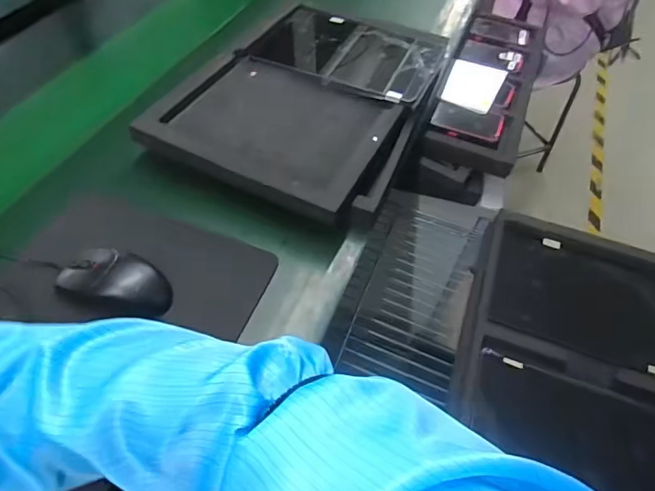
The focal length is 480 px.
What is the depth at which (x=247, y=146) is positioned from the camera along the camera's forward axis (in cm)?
58.6

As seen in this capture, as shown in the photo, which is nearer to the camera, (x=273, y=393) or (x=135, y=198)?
(x=273, y=393)

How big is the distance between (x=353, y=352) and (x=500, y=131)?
0.430 metres

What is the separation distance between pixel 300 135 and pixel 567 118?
56.29 inches

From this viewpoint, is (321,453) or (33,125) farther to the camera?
(33,125)

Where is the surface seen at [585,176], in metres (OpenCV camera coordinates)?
(0.962, -0.259, 1.772)

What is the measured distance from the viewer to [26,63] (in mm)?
1164

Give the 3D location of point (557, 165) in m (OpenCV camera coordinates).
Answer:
(0.859, -0.300, 1.773)

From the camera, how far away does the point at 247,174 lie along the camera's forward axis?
0.551m

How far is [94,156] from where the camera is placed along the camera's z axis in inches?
22.80

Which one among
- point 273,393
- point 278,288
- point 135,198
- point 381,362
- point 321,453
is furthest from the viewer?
point 381,362

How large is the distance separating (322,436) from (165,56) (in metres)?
0.876

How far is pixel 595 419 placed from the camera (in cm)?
58.4

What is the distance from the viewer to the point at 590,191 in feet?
5.874

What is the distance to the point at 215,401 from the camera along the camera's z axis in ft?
0.869

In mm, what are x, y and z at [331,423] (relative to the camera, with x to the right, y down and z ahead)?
(2, 85, 233)

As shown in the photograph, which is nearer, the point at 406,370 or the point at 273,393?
the point at 273,393

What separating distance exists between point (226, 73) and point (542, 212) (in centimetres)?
151.4

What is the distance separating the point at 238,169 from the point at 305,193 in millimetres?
86

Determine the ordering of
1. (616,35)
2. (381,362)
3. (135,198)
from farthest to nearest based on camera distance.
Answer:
(616,35), (381,362), (135,198)

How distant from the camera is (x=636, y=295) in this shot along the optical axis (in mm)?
664

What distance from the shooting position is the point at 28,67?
3.847 feet

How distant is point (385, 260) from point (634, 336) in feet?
1.179
